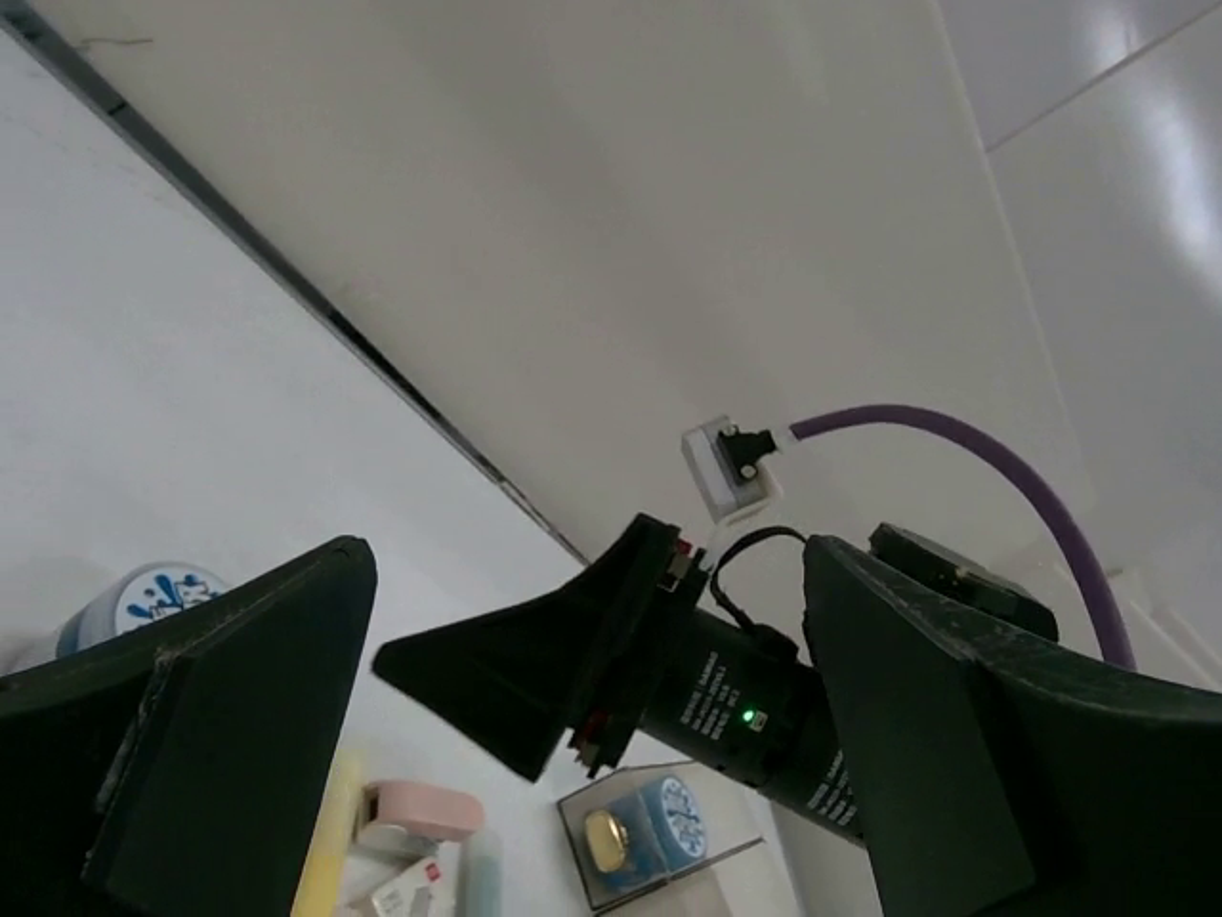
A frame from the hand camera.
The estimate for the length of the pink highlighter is 6.7 centimetres.
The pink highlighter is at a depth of 38.1 centimetres.
